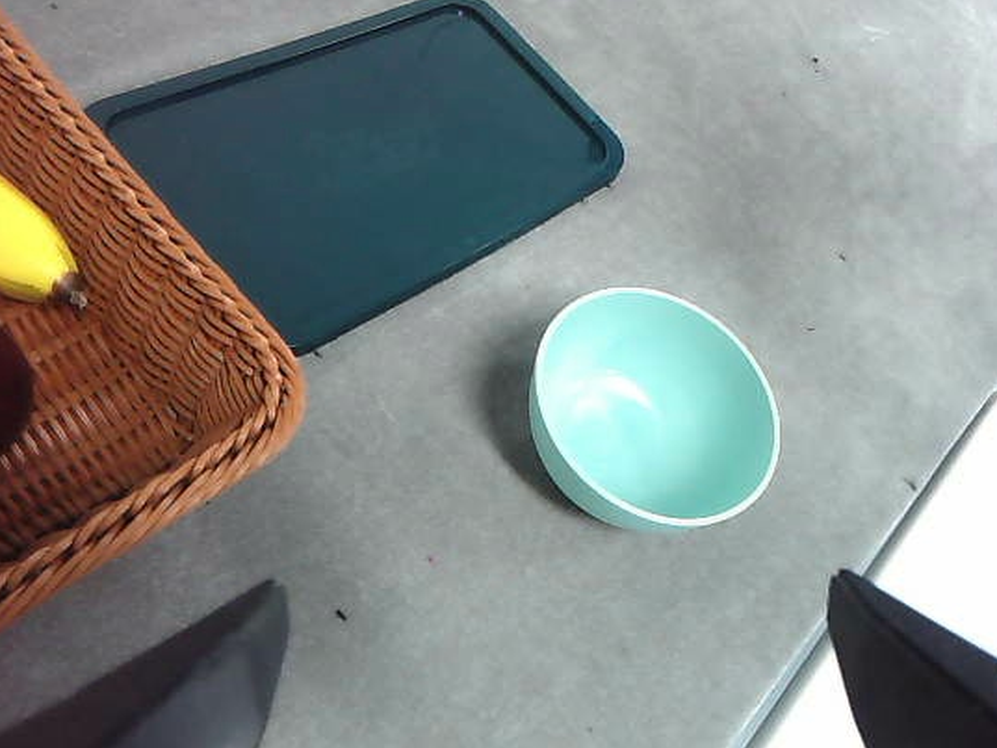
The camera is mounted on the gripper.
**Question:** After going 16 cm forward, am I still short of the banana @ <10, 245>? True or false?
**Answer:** true

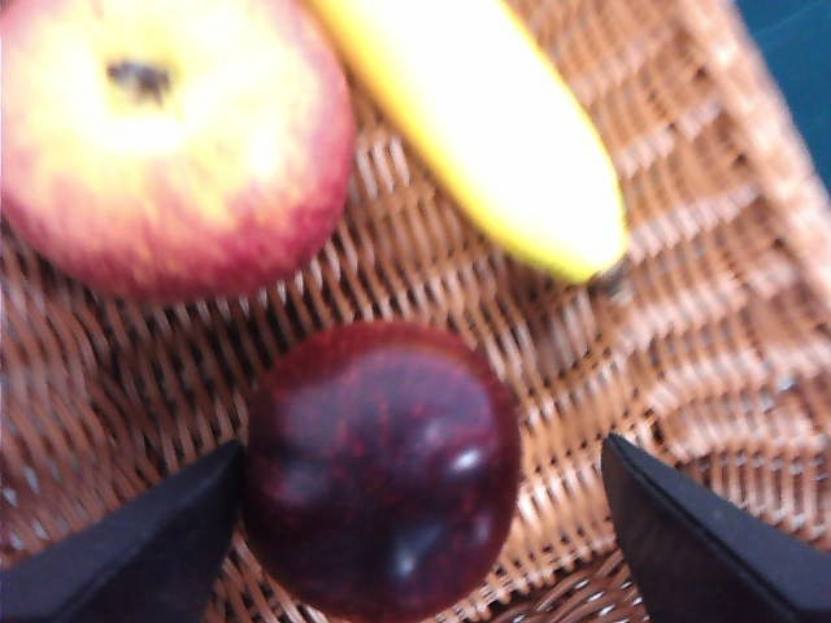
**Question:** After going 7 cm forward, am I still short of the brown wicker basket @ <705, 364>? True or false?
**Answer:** false

